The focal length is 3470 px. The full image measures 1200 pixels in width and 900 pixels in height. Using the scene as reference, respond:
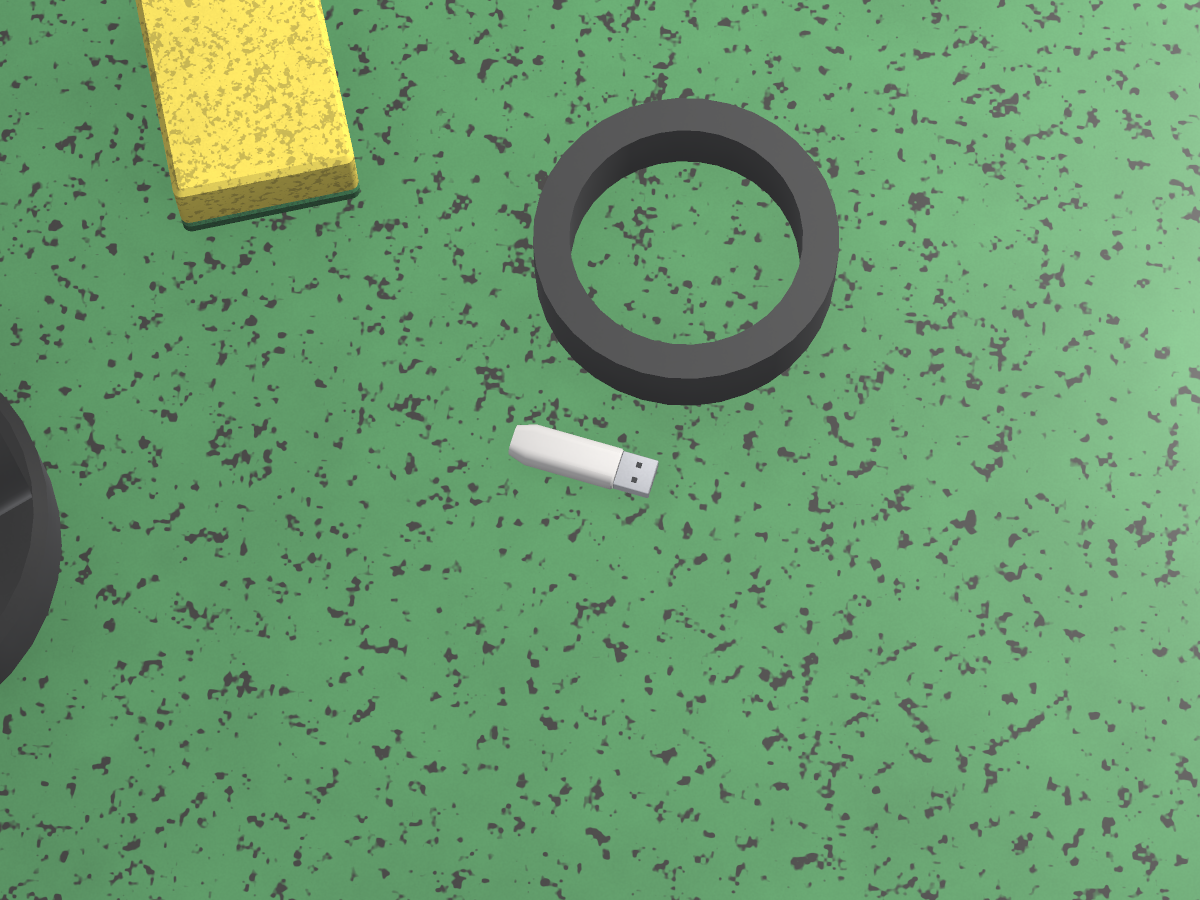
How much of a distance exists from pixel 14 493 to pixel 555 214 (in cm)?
21.6

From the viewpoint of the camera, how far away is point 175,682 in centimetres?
110.2

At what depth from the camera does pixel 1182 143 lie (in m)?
1.17

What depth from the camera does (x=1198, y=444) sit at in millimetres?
1127

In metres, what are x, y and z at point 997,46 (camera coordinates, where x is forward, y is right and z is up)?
(1.178, 0.135, 0.137)

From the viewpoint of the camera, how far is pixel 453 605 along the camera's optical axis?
3.643 feet

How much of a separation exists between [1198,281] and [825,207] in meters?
0.13

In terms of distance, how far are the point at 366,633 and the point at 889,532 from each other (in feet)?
0.56

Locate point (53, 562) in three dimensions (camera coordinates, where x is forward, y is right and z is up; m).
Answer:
(1.101, -0.173, -0.036)

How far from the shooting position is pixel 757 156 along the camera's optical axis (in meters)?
1.14

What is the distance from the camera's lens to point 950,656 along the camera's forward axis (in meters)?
1.10

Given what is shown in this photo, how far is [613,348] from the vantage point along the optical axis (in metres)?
1.11

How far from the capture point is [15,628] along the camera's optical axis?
1.08 metres

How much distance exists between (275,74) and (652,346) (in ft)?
0.51

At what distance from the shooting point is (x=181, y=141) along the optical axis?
1135 millimetres

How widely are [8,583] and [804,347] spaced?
10.54 inches

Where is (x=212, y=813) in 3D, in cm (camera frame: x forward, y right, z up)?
(108.7, -12.1, -11.4)

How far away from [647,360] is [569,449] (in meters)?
0.04
